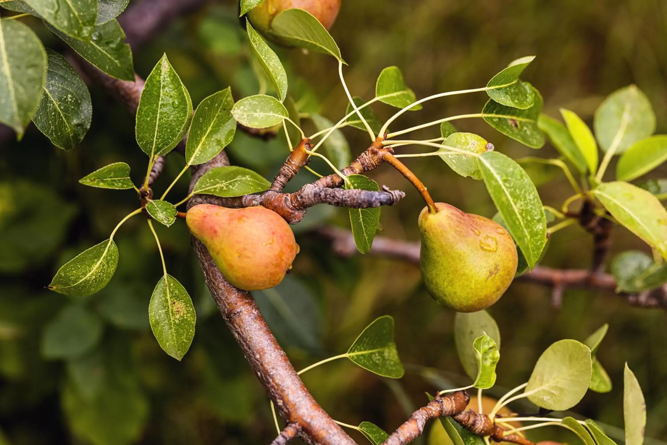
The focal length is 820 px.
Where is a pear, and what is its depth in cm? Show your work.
Pixel: (245, 243)
Endpoints: (188, 211), (289, 268)
Size in the image = √((289 − 188)² + (268 − 211)²) = 116 px
Physical size ≈ 7.1 cm
Depth = focal length × physical size ÷ size in the image = 820 × 7.1 ÷ 116 = 50.2 cm
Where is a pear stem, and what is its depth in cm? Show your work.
Pixel: (411, 179)
Endpoints: (386, 152), (437, 212)
Size in the image = √((437 − 386)² + (212 − 152)²) = 79 px
Physical size ≈ 4.9 cm
Depth = focal length × physical size ÷ size in the image = 820 × 4.9 ÷ 79 = 50.9 cm
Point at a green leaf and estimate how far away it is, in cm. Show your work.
Pixel: (516, 202)
Endpoints: (492, 151), (539, 258)
Size in the image = √((539 − 492)² + (258 − 151)²) = 117 px
Physical size ≈ 6.7 cm
Depth = focal length × physical size ÷ size in the image = 820 × 6.7 ÷ 117 = 47.0 cm
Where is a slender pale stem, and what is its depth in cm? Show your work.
Pixel: (435, 123)
Endpoints: (387, 135), (481, 113)
Size in the image = √((481 − 387)² + (135 − 113)²) = 97 px
Physical size ≈ 6.5 cm
Depth = focal length × physical size ÷ size in the image = 820 × 6.5 ÷ 97 = 54.9 cm
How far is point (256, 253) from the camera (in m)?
0.493
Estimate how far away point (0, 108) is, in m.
0.427
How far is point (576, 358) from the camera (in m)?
0.552
